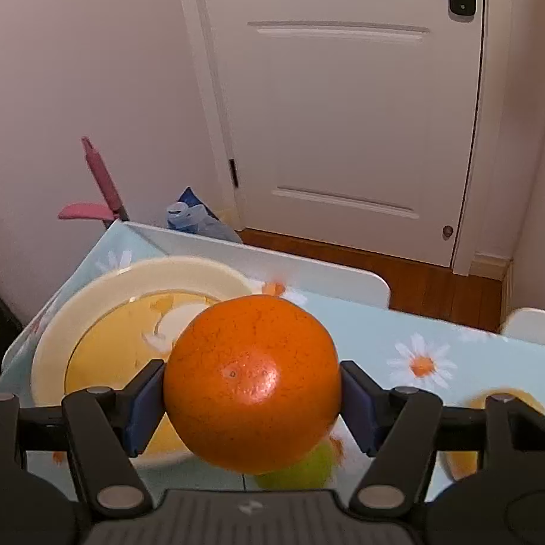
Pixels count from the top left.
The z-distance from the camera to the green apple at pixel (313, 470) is 241 mm.
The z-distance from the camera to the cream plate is 393 mm.
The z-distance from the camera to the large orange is 113 mm.
